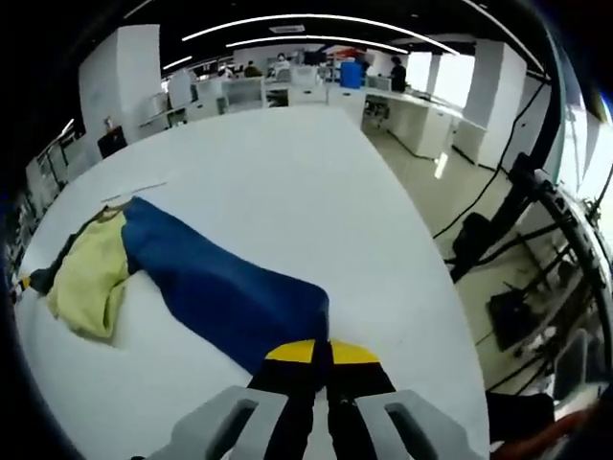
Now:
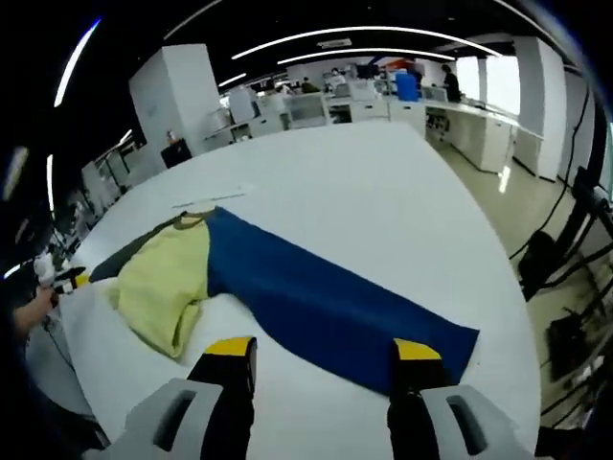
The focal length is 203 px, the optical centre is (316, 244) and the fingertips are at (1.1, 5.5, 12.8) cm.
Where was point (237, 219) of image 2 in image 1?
[152, 208]
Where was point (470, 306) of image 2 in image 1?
[396, 293]
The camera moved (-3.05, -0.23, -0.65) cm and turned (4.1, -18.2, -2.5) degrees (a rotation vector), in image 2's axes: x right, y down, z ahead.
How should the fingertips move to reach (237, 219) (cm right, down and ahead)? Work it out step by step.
Match in image 1: (152, 208)
Lens distortion: too large to triangulate
Depth ≈ 32.1 cm
Right of the camera ≈ -13.3 cm
Down from the camera ≈ -4.2 cm
Offset = (right, down, depth) - fingertips = (-13.3, -4.2, 32.1) - (1.1, 5.5, 12.8) = (-14.4, -9.7, 19.3) cm
Is that point where the fingertips would close? no
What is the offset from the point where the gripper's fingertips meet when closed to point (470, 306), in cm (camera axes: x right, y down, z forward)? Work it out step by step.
Match in image 1: (396, 293)
Lens distortion: too large to triangulate
Depth ≈ 14.7 cm
Right of the camera ≈ 14.8 cm
Down from the camera ≈ 5.9 cm
Offset = (right, down, depth) - fingertips = (14.8, 5.9, 14.7) - (1.1, 5.5, 12.8) = (13.7, 0.4, 1.9) cm
Is that point where the fingertips would close? no
